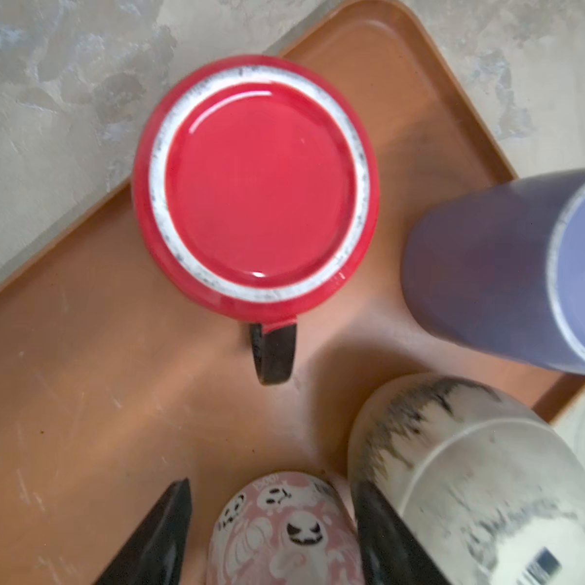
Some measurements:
the red glazed ceramic mug at 258,189 vertical offset from gripper line, end-effector frame (centimeters; positive means up) ... +6.6
the pink mug at 283,539 vertical offset from gripper line, end-effector frame (centimeters; positive means up) ... -7.4
the purple mug at 556,273 vertical offset from gripper line, end-effector frame (centimeters; positive means up) ... +3.7
